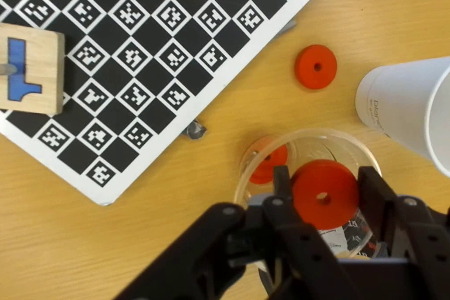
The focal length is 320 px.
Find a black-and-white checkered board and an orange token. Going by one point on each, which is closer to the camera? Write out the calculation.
Black-and-white checkered board: pixel (165, 37), depth ≈ 23.2 cm
Orange token: pixel (316, 61), depth ≈ 27.2 cm
Compare the depths: 23.2 < 27.2
Answer: black-and-white checkered board
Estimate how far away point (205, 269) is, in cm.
9.4
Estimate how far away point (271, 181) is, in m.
0.287
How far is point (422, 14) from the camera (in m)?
0.297
